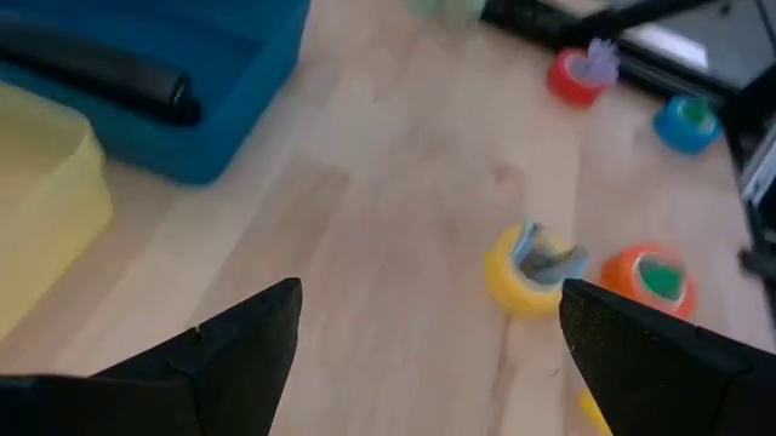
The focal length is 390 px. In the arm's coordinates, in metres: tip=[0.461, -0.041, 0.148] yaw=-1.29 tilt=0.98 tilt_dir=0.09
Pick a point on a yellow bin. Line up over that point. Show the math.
Yellow bin: pixel (55, 198)
Spot straight below the gripper: (342, 394)
Error right in the picture ≈ -0.155 m
Error up in the picture ≈ 0.071 m
Picture right, in the arm's axes = (cos(yaw), sin(yaw)) = (cos(-1.29), sin(-1.29)) = (0.277, -0.961)
Picture up, in the arm's axes = (-sin(yaw), cos(yaw)) = (0.961, 0.277)
Move = error right · picture right + error up · picture up = -0.155 · (0.277, -0.961) + 0.071 · (0.961, 0.277) = (0.025, 0.169) m
New position = tip + move = (0.461, -0.041) + (0.025, 0.169) = (0.486, 0.128) m
Distance to move = √(0.025² + 0.169²) = 0.171 m
Lined up to begin with (within 0.02 m)? 0.171 ≥ 0.02, so no
